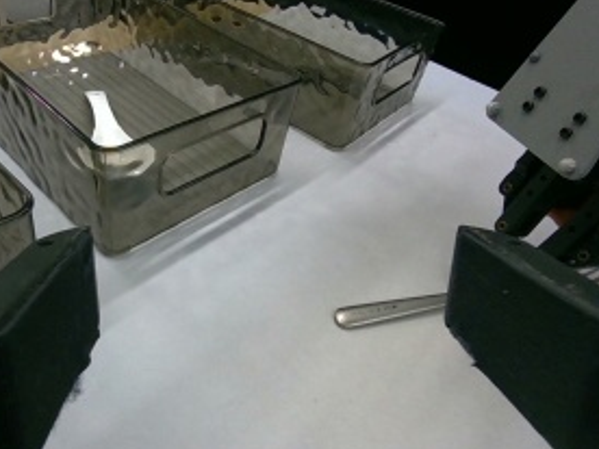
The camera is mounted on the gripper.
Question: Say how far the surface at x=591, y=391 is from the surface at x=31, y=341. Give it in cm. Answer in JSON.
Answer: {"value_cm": 7.8}

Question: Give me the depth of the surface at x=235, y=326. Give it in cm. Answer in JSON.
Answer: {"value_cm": 24.8}

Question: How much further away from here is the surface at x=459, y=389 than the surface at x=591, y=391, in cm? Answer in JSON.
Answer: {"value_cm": 18.6}

